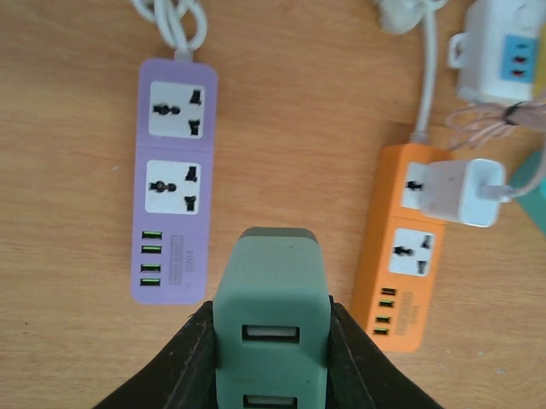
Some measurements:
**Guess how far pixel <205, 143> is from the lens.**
21.7 cm

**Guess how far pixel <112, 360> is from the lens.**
24.7 cm

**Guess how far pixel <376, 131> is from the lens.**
26.9 cm

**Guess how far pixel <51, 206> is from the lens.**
23.1 cm

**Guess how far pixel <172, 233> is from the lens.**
21.8 cm

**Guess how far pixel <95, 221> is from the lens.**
23.7 cm

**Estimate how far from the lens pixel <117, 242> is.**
24.0 cm

